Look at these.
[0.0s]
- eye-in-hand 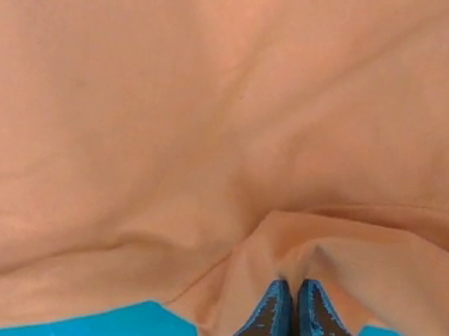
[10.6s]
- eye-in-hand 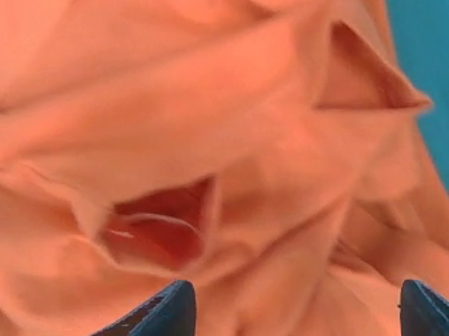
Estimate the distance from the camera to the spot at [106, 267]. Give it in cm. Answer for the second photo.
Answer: 20.8
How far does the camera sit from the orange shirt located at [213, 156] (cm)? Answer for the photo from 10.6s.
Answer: 19.9
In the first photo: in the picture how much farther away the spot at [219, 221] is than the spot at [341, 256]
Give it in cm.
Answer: 2.9
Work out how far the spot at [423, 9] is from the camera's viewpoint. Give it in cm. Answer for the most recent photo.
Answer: 23.0
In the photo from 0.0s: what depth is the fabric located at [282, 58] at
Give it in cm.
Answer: 21.4
